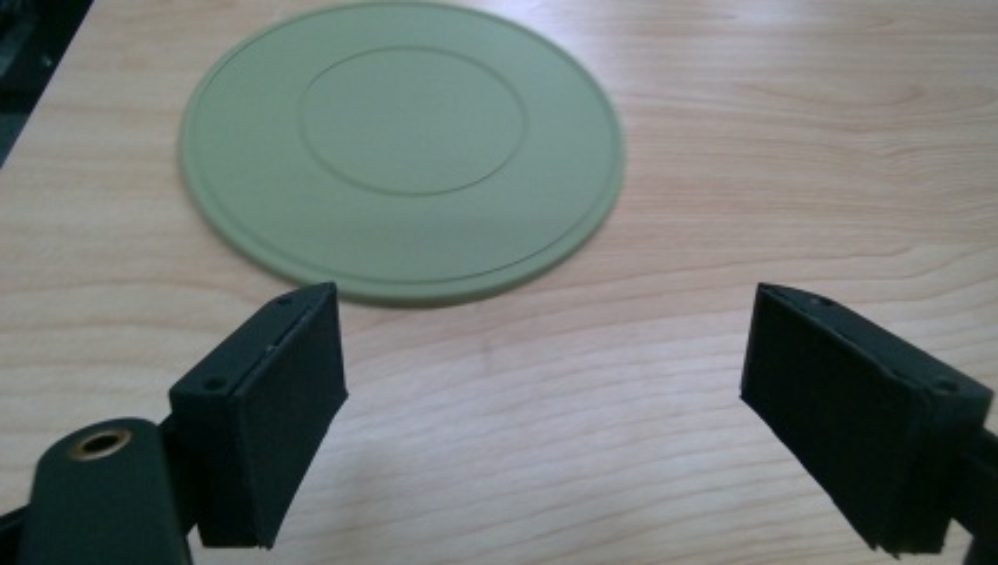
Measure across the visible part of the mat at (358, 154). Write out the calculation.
True size: about 15.2 cm
Edge pixels: (182, 154), (622, 154)
Size in the image = 622 - 182 = 440 px
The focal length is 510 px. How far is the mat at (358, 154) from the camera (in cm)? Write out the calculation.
Distance from the camera = focal length * true size / size in the image = 510 * 15.2 / 440 = 17.6 cm
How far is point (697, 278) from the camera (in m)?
0.166
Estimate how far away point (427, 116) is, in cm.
18.8
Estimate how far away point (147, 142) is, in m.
0.173
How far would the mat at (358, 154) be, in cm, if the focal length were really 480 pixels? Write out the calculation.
Distance from the camera = focal length * true size / size in the image = 480 * 15.2 / 440 = 16.6 cm
